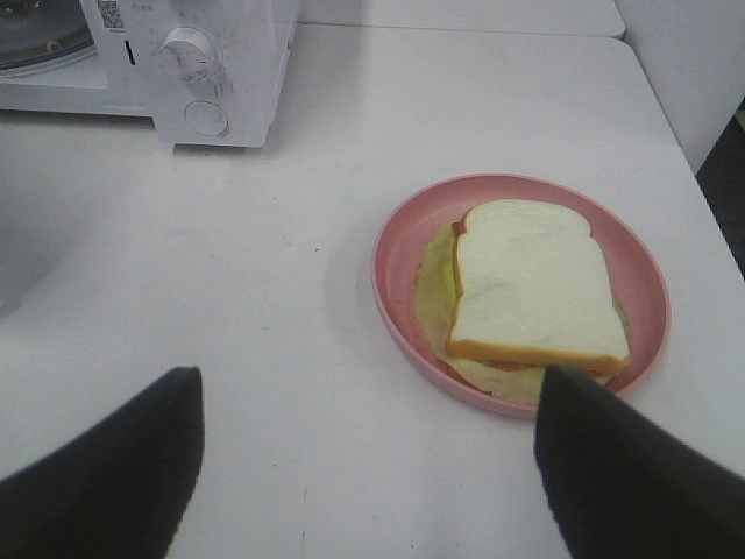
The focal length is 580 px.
Along the gripper's pointing direction, how far is the fingertip plane from the round pink plate located at (396,261) in millimetres? Tell me briefly. -> Looks like 310 mm.
Is the round pink plate located at (396,261) sitting left or right of the fingertips? Tell me briefly. -> Right!
In the approach direction, what's the distance between the fingertips and the sandwich located at (529,297) in millimetres? Tell me briefly. -> Looks like 237 mm.
